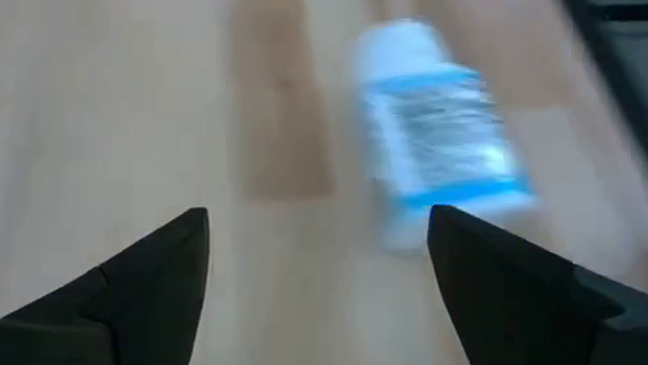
- Does the white bottle appear on the right-hand side relative to the gripper? True or false?
- true
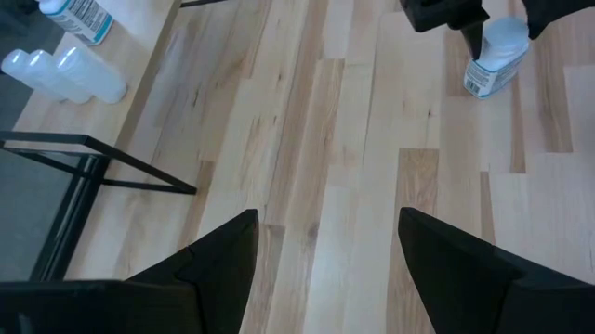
- Does the smooth white plastic bottle at (40,70) appear on the right-hand side relative to the gripper? True or false?
- false
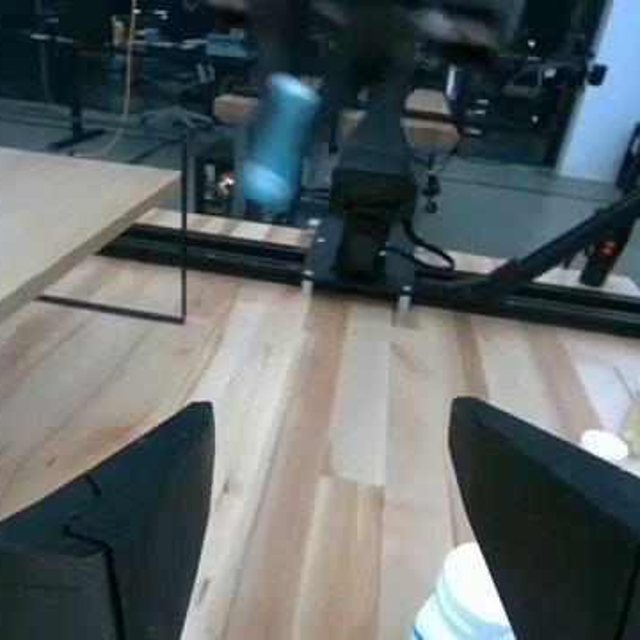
- Does the white bottle at (463,612) appear on the right-hand side relative to the gripper? True or false?
- true
